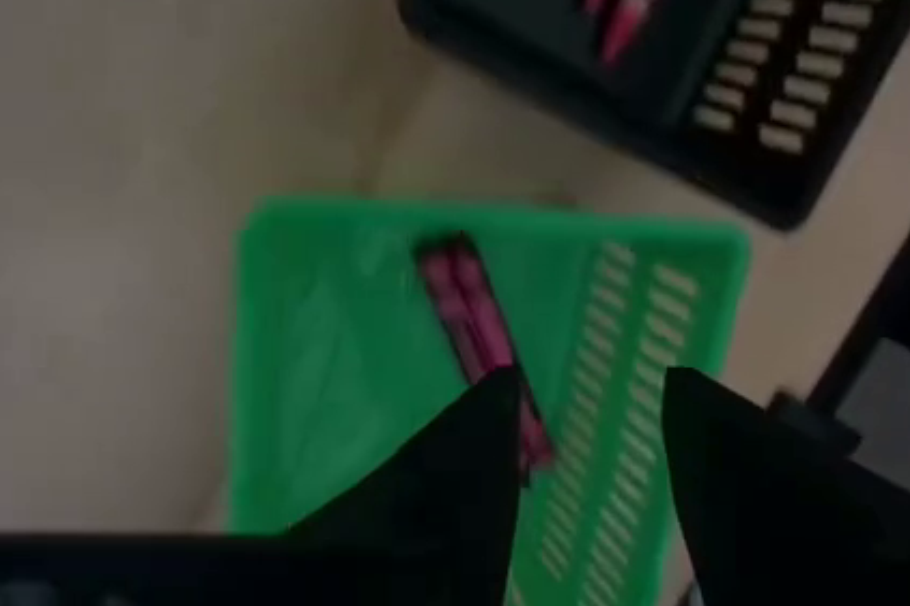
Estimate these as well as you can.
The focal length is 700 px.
The green basket located at x=347, y=316 closer than 4 centimeters to the fingertips?
Answer:
No.
